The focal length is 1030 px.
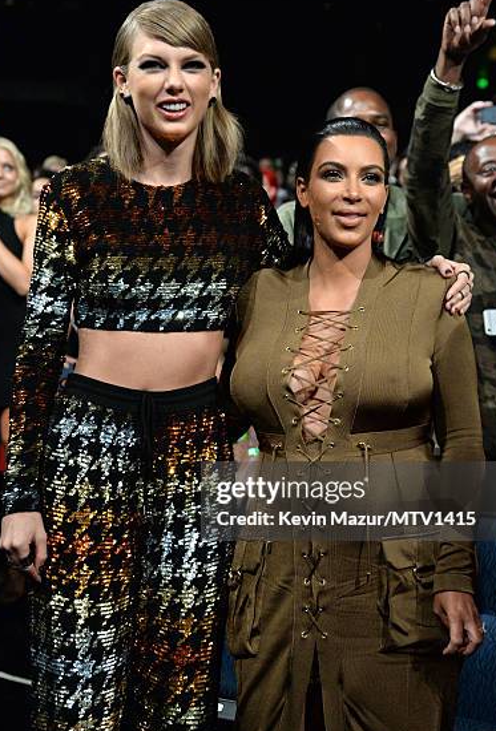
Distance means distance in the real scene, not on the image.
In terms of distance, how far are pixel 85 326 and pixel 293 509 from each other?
508 millimetres

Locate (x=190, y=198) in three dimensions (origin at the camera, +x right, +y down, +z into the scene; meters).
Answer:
(-0.11, -0.31, 1.93)

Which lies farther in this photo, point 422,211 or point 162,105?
point 422,211

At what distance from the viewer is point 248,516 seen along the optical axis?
1806 mm

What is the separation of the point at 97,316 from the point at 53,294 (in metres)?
0.09

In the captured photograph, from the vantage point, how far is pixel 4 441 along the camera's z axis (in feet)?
15.0

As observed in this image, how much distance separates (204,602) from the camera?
1839 millimetres

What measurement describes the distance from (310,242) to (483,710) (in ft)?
4.49

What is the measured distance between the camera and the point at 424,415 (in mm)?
1733

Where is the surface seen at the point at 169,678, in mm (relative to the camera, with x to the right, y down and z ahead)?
(-141, 562, 1849)

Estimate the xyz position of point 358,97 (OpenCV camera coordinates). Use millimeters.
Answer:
(340, -825, 3167)

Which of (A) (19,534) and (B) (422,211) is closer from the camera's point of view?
(A) (19,534)

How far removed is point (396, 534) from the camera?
170 centimetres

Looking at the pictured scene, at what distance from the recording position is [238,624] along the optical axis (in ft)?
5.80

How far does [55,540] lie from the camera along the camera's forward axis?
6.02ft

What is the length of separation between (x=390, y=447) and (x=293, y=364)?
8.5 inches

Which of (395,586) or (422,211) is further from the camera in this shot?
(422,211)

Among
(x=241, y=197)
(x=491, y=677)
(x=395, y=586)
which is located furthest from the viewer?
(x=491, y=677)

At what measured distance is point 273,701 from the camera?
68.4 inches

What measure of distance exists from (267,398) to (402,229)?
51.3 inches

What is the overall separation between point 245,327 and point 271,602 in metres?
0.50

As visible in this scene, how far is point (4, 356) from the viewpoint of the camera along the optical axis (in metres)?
4.59

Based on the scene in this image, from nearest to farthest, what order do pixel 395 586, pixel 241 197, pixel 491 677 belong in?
pixel 395 586, pixel 241 197, pixel 491 677
